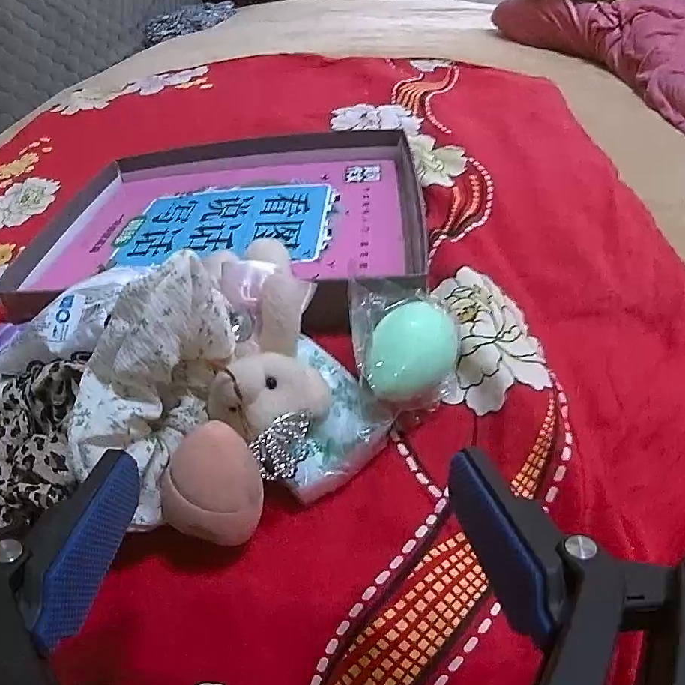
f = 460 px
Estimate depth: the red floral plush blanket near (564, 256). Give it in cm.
Looks like 28.7 cm.
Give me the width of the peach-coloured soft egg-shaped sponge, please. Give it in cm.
It measures about 3.7 cm.
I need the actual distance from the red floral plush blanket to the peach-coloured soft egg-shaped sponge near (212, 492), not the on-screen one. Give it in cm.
Roughly 28.1 cm.
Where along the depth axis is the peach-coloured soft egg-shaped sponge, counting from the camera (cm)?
Approximately 15.3 cm.
